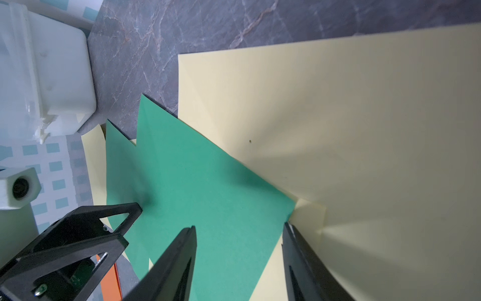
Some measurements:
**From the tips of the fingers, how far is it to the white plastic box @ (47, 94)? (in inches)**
13.8in

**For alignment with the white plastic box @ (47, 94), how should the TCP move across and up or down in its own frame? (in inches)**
left by 11.3in, up by 1.5in

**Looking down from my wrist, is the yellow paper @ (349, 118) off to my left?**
no

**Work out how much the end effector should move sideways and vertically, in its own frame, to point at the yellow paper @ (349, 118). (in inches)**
right by 2.0in, up by 2.5in

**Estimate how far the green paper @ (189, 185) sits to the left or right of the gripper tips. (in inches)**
left by 1.8in

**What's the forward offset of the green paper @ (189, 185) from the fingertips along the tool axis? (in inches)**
2.4in

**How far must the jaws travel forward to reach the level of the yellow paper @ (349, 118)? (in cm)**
1.0cm

